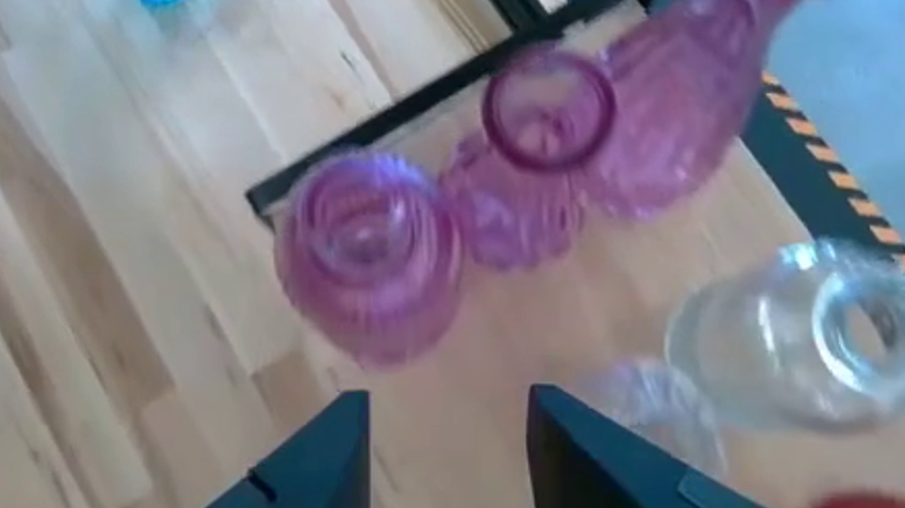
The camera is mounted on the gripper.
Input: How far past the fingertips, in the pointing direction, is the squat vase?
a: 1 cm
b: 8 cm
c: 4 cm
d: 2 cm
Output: b
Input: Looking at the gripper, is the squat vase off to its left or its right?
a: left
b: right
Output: b
